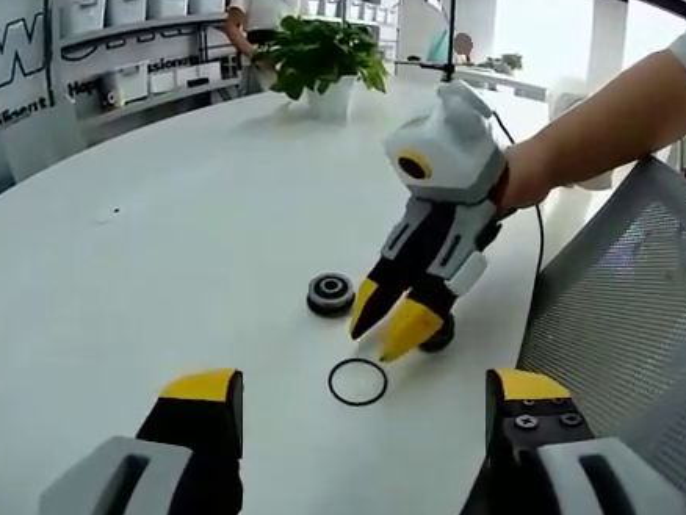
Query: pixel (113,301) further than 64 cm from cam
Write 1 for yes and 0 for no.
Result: 0
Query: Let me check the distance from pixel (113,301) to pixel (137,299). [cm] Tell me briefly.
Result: Approximately 3.4 cm.
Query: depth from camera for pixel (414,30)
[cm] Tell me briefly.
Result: Estimated at 422.5 cm.
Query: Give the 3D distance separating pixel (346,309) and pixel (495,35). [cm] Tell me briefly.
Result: Somewhere around 534.1 cm.
